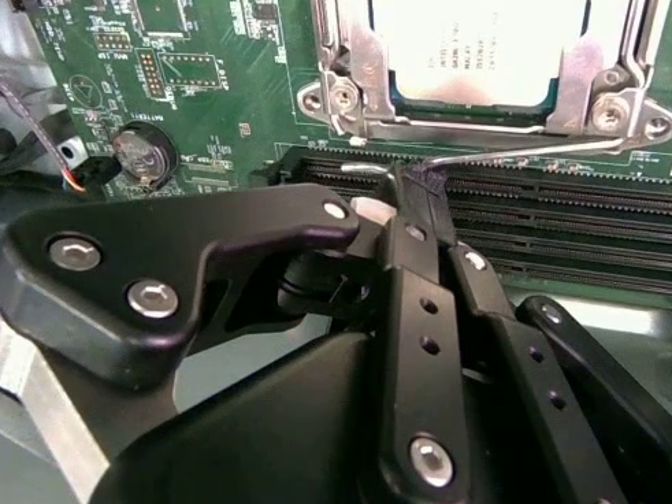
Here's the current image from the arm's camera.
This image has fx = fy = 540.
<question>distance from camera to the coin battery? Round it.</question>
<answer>0.19 m</answer>
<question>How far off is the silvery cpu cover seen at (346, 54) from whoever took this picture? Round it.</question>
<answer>0.14 m</answer>
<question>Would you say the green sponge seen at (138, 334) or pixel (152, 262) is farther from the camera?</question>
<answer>I don't see the green sponge anywhere in the frame.</answer>
